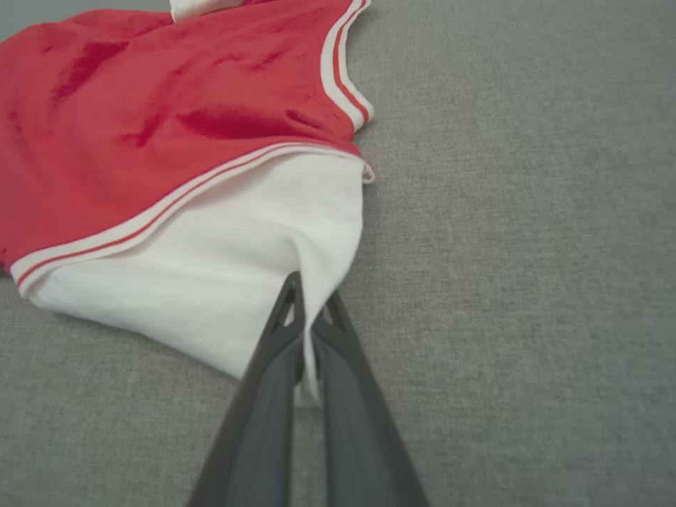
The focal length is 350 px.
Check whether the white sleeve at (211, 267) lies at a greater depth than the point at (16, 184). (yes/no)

No

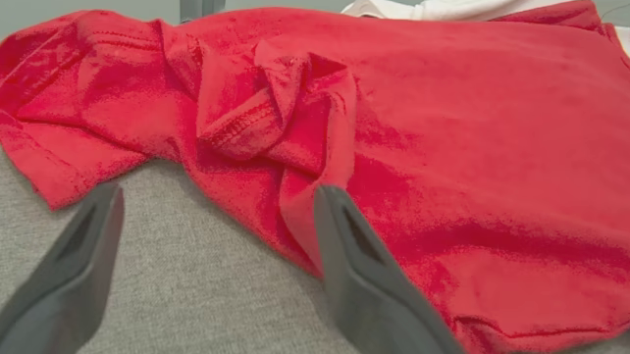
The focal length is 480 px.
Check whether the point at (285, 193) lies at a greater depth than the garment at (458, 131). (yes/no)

No

